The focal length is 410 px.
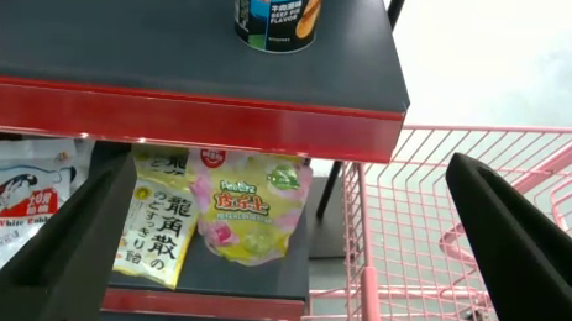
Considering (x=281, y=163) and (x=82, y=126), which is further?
(x=281, y=163)

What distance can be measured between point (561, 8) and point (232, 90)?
116.01 inches

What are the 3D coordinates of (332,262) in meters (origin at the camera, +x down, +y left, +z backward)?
(0.307, -0.137, -1.206)

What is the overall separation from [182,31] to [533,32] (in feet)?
8.378

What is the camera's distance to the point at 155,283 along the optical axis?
59.9 centimetres

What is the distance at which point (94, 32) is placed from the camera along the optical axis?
0.997 ft

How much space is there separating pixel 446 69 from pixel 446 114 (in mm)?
316

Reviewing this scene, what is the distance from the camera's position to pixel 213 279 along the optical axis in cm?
62.3

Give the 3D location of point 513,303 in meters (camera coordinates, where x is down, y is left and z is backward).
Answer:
(0.033, -0.053, -0.096)

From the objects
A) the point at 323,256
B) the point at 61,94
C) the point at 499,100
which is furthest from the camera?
the point at 499,100

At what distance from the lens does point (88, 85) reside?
0.885ft

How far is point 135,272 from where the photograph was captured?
593 millimetres

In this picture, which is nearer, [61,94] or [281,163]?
[61,94]

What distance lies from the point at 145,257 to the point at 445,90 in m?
1.721

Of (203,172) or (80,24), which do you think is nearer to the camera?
(80,24)

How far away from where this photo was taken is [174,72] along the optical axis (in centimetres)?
28.3

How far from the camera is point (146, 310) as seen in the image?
61.5 centimetres

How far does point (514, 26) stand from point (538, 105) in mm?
617

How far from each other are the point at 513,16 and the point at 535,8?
212 millimetres

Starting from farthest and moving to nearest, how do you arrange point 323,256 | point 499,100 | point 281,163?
1. point 499,100
2. point 323,256
3. point 281,163

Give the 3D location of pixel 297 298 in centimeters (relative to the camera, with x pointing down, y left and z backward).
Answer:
(21.8, -1.6, -62.9)

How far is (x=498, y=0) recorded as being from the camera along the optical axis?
8.220 feet

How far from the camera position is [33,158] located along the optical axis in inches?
25.39
